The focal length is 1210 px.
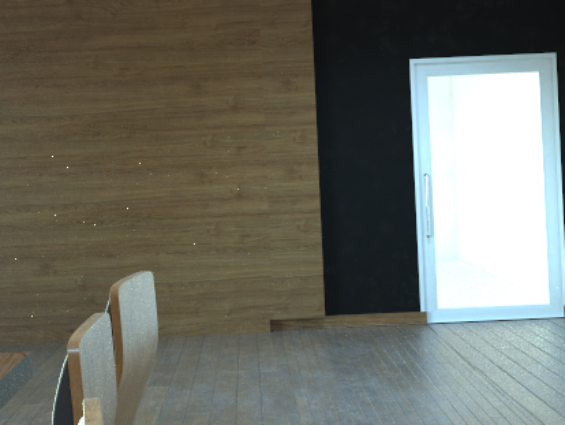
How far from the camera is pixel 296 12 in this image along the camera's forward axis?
973 cm

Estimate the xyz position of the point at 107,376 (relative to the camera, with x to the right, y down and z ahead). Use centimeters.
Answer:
(-31, 29, 212)

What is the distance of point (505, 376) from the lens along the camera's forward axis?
24.6ft

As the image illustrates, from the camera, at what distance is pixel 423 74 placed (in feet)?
32.5

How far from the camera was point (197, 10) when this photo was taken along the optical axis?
9.71m

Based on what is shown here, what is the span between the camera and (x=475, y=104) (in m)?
9.94

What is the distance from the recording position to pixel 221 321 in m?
9.82

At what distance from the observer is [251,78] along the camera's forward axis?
32.0 ft

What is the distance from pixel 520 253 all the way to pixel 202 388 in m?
3.58

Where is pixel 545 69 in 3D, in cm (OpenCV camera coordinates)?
(215, -118, 992)

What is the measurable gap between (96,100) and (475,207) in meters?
3.22

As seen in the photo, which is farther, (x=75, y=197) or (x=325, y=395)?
(x=75, y=197)

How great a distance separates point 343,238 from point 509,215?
1381 millimetres

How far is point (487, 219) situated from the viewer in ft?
32.8

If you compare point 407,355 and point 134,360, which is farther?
point 407,355

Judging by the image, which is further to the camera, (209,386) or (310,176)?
(310,176)

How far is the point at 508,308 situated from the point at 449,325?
0.56 meters

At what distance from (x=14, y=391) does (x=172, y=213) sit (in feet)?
20.3

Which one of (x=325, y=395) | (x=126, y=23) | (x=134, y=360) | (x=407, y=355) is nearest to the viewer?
(x=134, y=360)

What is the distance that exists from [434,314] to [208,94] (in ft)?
8.45

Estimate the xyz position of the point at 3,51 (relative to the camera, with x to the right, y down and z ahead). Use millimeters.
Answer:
(-2259, -1303, 9678)

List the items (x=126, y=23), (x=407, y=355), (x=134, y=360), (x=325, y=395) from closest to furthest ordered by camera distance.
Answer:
(x=134, y=360), (x=325, y=395), (x=407, y=355), (x=126, y=23)

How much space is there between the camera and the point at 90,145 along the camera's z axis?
9.73 m
